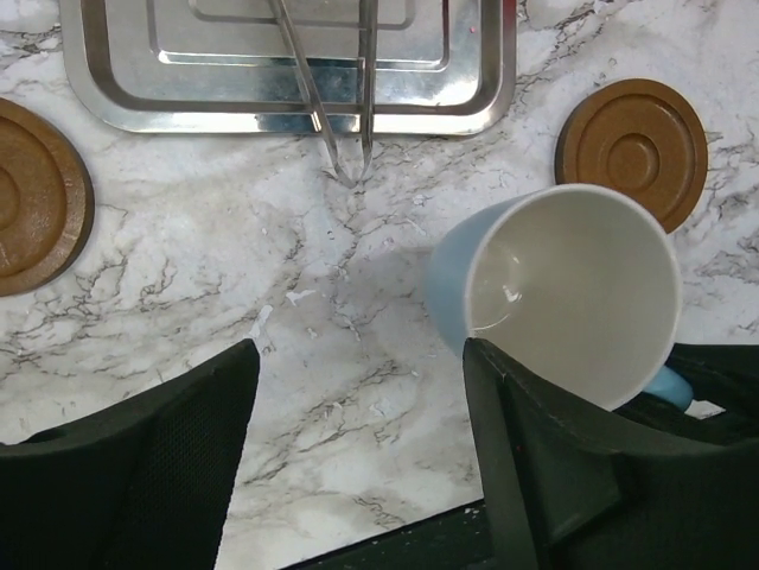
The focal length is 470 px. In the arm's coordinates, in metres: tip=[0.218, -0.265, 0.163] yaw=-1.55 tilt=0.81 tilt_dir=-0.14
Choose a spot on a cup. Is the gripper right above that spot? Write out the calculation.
Cup: at (560, 273)
Going straight down, the gripper lands at: (330, 302)
Offset right in the picture ~ 0.100 m
Offset up in the picture ~ 0.020 m
Picture right, in the arm's axes = (cos(yaw), sin(yaw)) = (cos(-1.55), sin(-1.55)) = (0.021, -1.000)
Picture up, in the arm's axes = (-sin(yaw), cos(yaw)) = (1.000, 0.021)
Move = offset right * picture right + offset up * picture up = 0.100 * (0.021, -1.000) + 0.020 * (1.000, 0.021) = (0.022, -0.100) m
Target = tip + move = (0.218, -0.265) + (0.022, -0.100) = (0.240, -0.365) m
Length of the move = sqrt(0.022**2 + (-0.100)**2) = 0.102 m
Lined up (within 0.02 m)? 0.102 >= 0.02, so no
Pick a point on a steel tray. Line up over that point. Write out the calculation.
Steel tray: at (157, 65)
Going straight down, the gripper lands at: (330, 302)
Offset right in the picture ~ -0.098 m
Offset up in the picture ~ 0.138 m
Picture right, in the arm's axes = (cos(yaw), sin(yaw)) = (cos(-1.55), sin(-1.55)) = (0.021, -1.000)
Picture up, in the arm's axes = (-sin(yaw), cos(yaw)) = (1.000, 0.021)
Move = offset right * picture right + offset up * picture up = -0.098 * (0.021, -1.000) + 0.138 * (1.000, 0.021) = (0.136, 0.101) m
Target = tip + move = (0.218, -0.265) + (0.136, 0.101) = (0.354, -0.164) m
Length of the move = sqrt(0.136**2 + 0.101**2) = 0.169 m
Lined up already (within 0.02 m)? 0.169 >= 0.02, so no
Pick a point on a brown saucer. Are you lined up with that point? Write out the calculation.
Brown saucer: at (633, 139)
Going straight down, the gripper lands at: (330, 302)
Offset right in the picture ~ 0.205 m
Offset up in the picture ~ 0.107 m
Picture right, in the arm's axes = (cos(yaw), sin(yaw)) = (cos(-1.55), sin(-1.55)) = (0.021, -1.000)
Picture up, in the arm's axes = (-sin(yaw), cos(yaw)) = (1.000, 0.021)
Move = offset right * picture right + offset up * picture up = 0.205 * (0.021, -1.000) + 0.107 * (1.000, 0.021) = (0.111, -0.203) m
Target = tip + move = (0.218, -0.265) + (0.111, -0.203) = (0.329, -0.468) m
Length of the move = sqrt(0.111**2 + (-0.203)**2) = 0.231 m
Lined up (within 0.02 m)? 0.231 >= 0.02, so no
